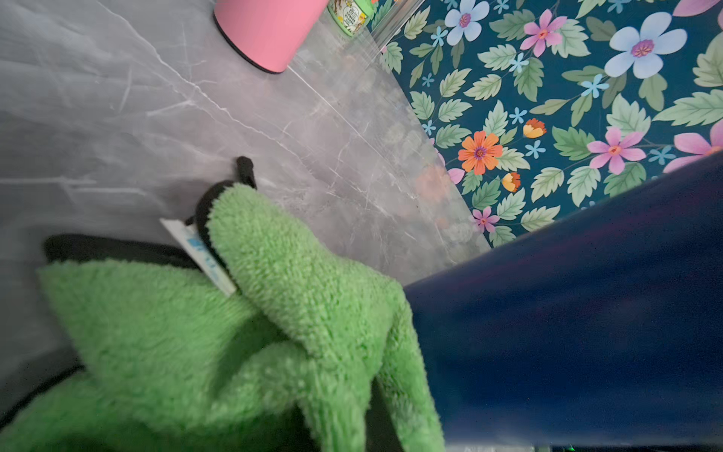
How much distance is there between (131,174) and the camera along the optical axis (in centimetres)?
10.9

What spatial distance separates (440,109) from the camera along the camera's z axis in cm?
59.1

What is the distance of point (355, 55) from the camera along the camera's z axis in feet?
1.450

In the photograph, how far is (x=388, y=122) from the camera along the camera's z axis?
40.5 cm

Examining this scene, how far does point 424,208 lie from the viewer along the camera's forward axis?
13.76 inches

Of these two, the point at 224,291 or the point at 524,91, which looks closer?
the point at 224,291

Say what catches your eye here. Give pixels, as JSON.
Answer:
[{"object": "fluffy green cloth", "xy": [235, 333]}, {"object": "dark blue thermos", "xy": [568, 293]}]

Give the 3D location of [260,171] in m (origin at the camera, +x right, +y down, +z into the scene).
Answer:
(-0.058, -0.033, 0.163)

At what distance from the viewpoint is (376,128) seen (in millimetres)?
353

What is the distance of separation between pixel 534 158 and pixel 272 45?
20.55 inches

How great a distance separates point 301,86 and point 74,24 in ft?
0.533

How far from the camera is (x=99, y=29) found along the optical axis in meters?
0.129

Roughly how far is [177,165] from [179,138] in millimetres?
17

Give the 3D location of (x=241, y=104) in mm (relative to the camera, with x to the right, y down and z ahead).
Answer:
(-76, -81, 179)

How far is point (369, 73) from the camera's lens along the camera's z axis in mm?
455

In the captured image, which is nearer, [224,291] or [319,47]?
[224,291]

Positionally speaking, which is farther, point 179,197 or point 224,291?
point 179,197

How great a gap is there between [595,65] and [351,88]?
0.434 meters
